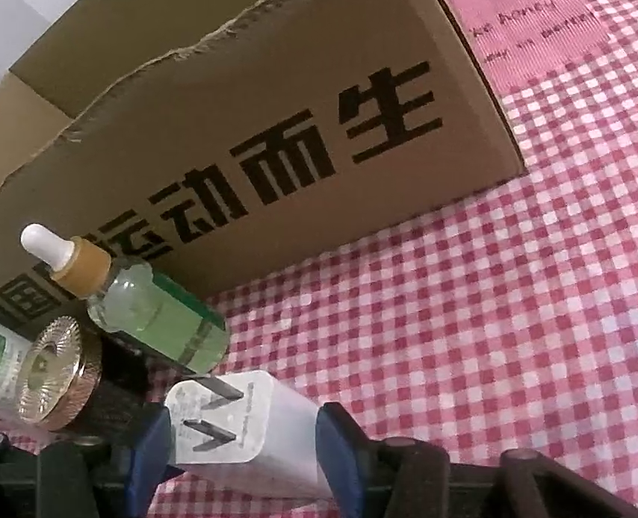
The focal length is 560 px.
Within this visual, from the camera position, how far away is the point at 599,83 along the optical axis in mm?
198

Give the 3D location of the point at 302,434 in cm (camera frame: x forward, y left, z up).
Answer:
(14.5, 0.4, -4.7)

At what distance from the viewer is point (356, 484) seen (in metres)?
0.095

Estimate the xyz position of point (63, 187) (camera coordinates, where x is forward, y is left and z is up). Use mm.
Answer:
(193, 95, 28)

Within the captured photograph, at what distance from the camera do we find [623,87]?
7.48 inches

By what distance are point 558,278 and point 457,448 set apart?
0.205ft

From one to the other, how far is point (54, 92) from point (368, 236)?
316 mm

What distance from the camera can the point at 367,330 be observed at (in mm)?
202

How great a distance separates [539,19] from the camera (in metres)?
0.237

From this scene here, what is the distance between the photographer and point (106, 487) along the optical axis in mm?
86

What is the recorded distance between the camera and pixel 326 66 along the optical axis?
158 millimetres

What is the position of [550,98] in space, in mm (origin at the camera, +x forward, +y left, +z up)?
(210, -96, 66)

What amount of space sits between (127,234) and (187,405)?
9.8cm

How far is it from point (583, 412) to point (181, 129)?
5.93 inches

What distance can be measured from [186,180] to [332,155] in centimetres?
5.3

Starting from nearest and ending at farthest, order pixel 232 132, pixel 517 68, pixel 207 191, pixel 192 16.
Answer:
pixel 232 132 < pixel 207 191 < pixel 517 68 < pixel 192 16

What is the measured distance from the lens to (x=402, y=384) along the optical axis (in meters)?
0.182

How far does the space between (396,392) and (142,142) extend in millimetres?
119

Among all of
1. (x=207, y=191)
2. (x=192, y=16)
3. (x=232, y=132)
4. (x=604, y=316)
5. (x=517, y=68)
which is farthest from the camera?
(x=192, y=16)

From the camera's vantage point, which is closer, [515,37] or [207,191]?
[207,191]

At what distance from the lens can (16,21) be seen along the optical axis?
1.273 metres

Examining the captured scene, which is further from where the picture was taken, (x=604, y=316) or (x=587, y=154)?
(x=587, y=154)
